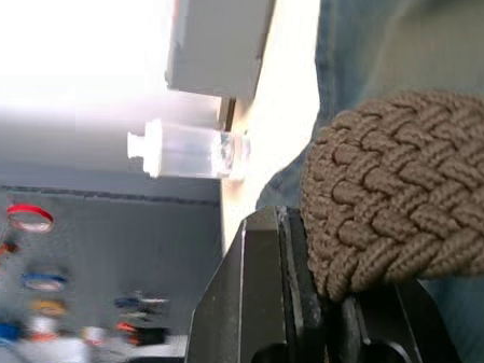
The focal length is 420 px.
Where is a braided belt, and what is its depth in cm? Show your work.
Location: (424, 184)
Opposite edges: (460, 94), (467, 276)
Size in pixels = √((467 − 460)² + (276 − 94)²) = 182 px
Real size ≈ 2.7 cm
Distance = focal length × real size ÷ size in pixels = 420 × 2.7 ÷ 182 = 6.2 cm
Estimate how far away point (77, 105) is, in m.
0.837
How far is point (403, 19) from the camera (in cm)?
26.1
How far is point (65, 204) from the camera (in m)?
0.910
